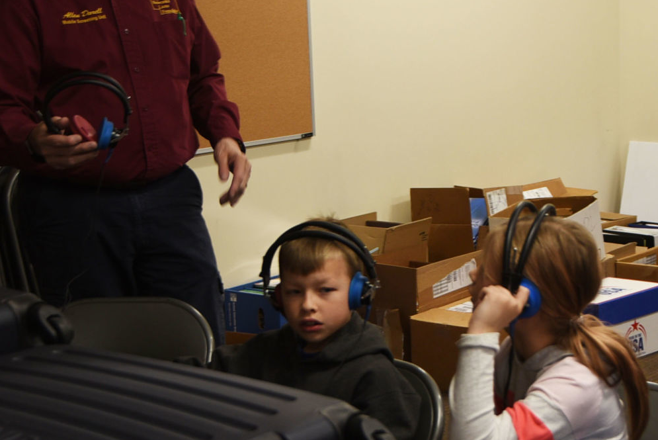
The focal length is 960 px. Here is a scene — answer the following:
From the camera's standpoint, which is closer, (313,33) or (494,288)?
(494,288)

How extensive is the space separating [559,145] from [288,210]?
75.6 inches

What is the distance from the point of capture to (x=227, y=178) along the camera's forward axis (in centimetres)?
226

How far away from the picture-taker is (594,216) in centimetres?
370

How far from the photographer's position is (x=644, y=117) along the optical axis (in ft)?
17.6

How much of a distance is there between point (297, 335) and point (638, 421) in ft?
2.12

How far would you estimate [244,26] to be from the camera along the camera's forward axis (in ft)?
11.7

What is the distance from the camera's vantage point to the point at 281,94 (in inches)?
146

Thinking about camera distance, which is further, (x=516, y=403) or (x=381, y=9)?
(x=381, y=9)

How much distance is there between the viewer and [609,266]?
397cm

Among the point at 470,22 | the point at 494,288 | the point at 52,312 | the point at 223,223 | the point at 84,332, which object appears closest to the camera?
the point at 52,312

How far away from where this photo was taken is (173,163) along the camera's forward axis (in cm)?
230

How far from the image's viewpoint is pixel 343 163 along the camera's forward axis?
3999mm

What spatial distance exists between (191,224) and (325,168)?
164 cm

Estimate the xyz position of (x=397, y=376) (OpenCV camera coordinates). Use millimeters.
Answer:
(123, 276, 1705)

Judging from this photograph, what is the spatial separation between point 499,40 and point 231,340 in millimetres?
2531

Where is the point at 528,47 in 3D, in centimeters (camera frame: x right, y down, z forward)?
(102, -88, 480)

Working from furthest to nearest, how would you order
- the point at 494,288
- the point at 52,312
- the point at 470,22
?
the point at 470,22, the point at 494,288, the point at 52,312

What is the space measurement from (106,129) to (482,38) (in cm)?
294

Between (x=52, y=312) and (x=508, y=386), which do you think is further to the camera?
(x=508, y=386)

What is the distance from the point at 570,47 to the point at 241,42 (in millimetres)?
2242

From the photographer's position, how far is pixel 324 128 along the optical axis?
3.91 meters

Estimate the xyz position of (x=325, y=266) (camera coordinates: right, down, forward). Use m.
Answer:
(0.00, 0.08, 1.78)
